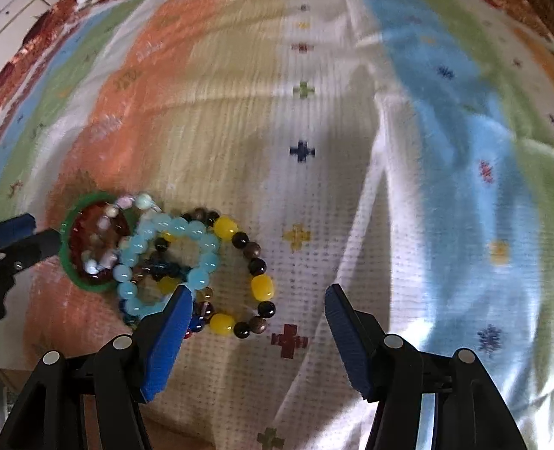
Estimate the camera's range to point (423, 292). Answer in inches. Roughly 5.2in.
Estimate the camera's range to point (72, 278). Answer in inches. Roughly 5.9in.
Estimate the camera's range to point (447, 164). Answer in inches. Roughly 5.9in.
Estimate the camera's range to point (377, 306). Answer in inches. Roughly 5.1in.
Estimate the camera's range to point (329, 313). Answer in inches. Roughly 4.3in.
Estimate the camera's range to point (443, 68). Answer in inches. Roughly 7.4in.
